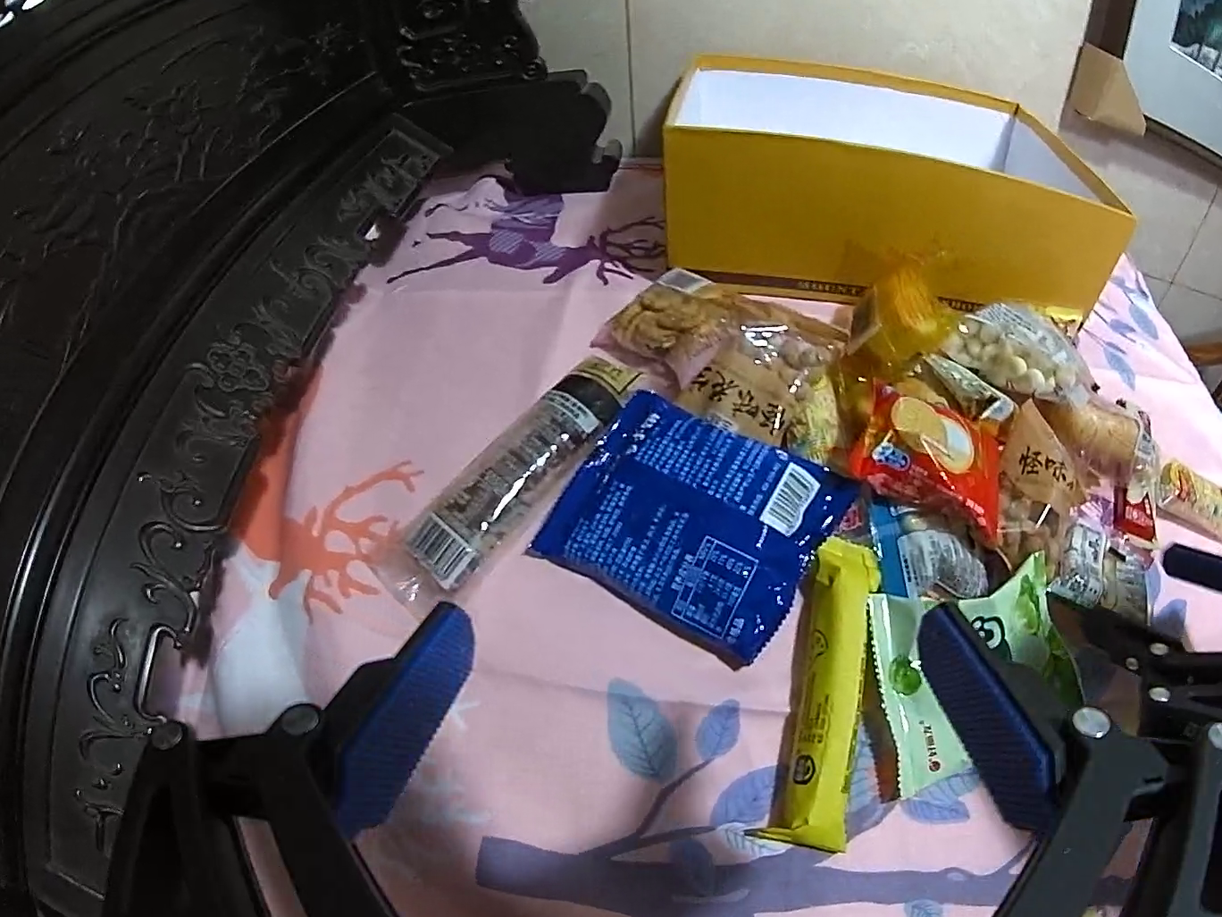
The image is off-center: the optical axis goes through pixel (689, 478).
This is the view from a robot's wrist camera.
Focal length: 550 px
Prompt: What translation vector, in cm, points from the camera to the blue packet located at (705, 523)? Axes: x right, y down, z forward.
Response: 0.5, 3.1, 22.5

